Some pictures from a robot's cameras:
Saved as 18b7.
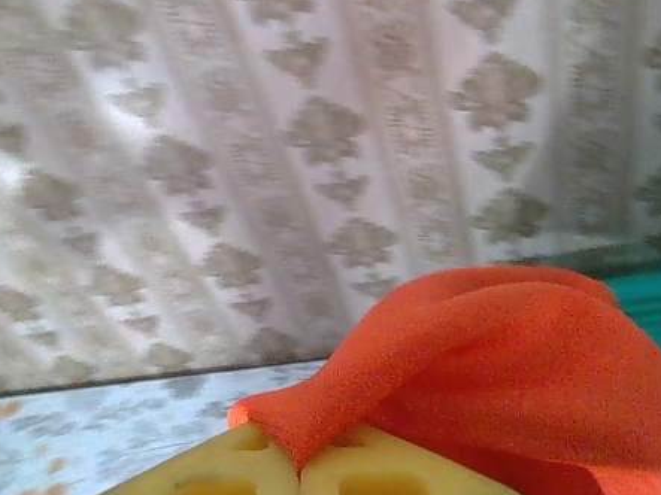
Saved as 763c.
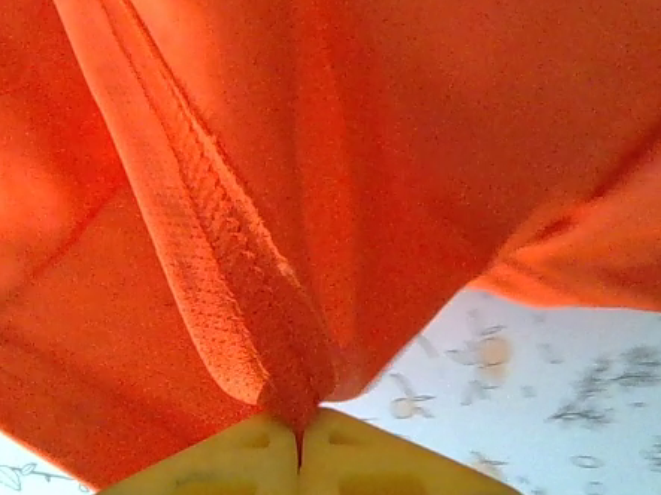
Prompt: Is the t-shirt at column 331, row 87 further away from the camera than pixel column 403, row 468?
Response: Yes

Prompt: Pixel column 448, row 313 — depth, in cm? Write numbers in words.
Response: Twenty-four centimetres

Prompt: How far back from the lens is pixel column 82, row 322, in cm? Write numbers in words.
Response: Eighteen centimetres

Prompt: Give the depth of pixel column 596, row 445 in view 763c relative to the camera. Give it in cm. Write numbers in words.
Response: Twenty-four centimetres

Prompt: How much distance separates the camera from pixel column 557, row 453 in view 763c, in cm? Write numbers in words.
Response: Twenty-four centimetres

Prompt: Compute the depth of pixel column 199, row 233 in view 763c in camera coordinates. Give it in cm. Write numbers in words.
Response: Ten centimetres

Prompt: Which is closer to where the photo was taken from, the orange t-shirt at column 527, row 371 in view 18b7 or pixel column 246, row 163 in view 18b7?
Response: The orange t-shirt at column 527, row 371 in view 18b7

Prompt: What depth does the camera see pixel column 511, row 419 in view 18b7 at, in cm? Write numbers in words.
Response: Eleven centimetres

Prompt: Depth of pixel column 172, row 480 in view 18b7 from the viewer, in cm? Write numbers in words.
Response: Seven centimetres

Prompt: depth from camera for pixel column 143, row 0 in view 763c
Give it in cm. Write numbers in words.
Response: Twelve centimetres

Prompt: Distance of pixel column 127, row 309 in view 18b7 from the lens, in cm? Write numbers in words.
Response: Sixty-seven centimetres

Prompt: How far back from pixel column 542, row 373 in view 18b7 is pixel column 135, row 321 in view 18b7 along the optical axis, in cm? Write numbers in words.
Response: Fifty-eight centimetres

